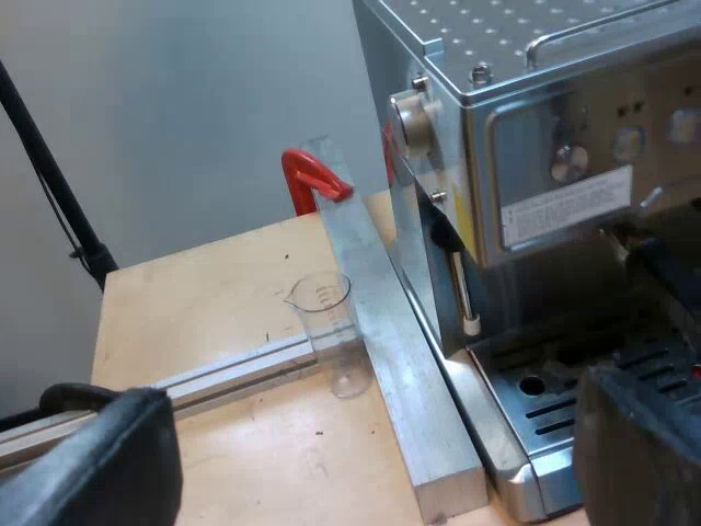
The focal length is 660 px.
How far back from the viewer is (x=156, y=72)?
3.974ft

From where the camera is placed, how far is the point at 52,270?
4.360 feet

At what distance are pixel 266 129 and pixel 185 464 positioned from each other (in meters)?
0.87

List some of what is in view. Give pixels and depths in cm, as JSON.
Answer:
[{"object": "espresso machine", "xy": [548, 121], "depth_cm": 30.9}]

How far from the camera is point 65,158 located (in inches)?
48.97

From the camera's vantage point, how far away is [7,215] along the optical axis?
4.085ft

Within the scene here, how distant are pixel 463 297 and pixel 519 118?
21.5 centimetres

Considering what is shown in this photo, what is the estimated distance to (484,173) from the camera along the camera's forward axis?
0.32 meters

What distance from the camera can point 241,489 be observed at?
0.55m

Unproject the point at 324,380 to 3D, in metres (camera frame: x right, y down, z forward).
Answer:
(-0.033, 0.095, 0.625)

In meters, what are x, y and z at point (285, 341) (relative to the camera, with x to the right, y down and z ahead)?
(-0.071, 0.059, 0.637)

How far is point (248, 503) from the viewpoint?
1.776 ft

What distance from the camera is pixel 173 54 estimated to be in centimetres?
120.1

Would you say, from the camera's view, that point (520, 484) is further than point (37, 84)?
No

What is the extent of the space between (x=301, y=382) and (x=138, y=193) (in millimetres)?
830

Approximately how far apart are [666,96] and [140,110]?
3.600 ft

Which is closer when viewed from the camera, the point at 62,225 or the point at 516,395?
the point at 516,395

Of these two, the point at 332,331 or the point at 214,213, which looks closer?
the point at 332,331
